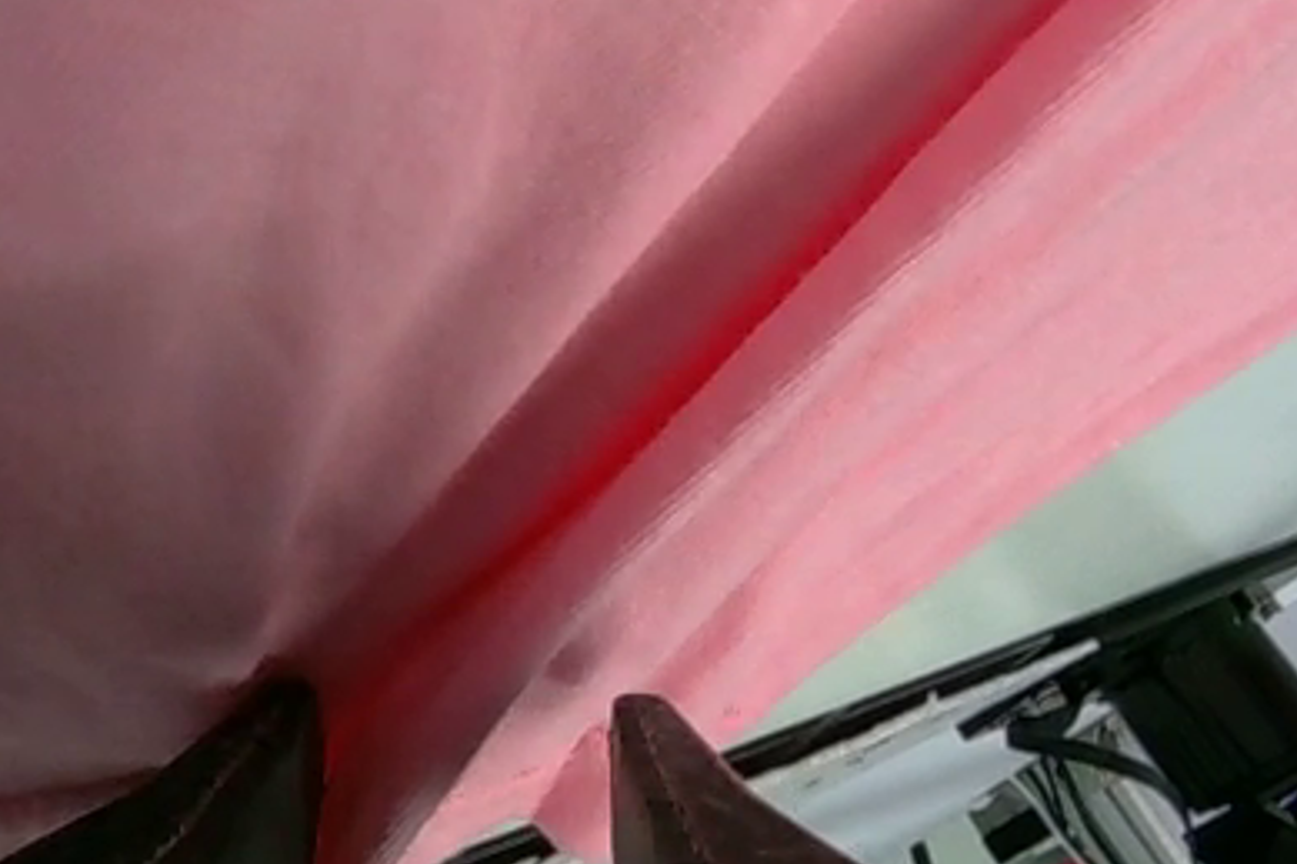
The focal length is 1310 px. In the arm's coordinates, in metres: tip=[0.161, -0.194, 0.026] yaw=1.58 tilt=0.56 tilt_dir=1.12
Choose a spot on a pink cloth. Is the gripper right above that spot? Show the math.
Pink cloth: at (481, 241)
Going straight down, the gripper lands at: (457, 717)
Offset right in the picture ≈ 0.011 m
Offset up in the picture ≈ 0.063 m
Picture right, in the arm's axes = (cos(yaw), sin(yaw)) = (cos(1.58), sin(1.58)) = (-0.009, 1.000)
Picture up, in the arm's axes = (-sin(yaw), cos(yaw)) = (-1.000, -0.009)
Move = offset right × picture right + offset up × picture up = 0.011 × (-0.009, 1.000) + 0.063 × (-1.000, -0.009) = (-0.063, 0.010) m
Goal = tip + move = (0.161, -0.194) + (-0.063, 0.010) = (0.098, -0.184) m
Length of the move = √((-0.063)² + 0.010²) = 0.064 m
Lined up (within 0.02 m)? 0.064 ≥ 0.02, so no
